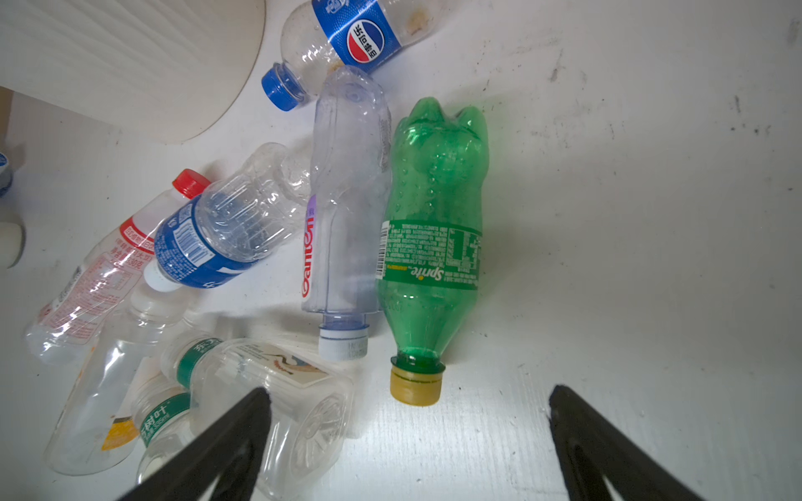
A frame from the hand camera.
Would making a life-size cutout of the green bottle at x=427, y=272 as large as the yellow cap at x=413, y=388 really is require scaling it up?
No.
Would the yellow cap at x=413, y=388 fit inside a box that only just holds the green bottle at x=427, y=272?
Yes.
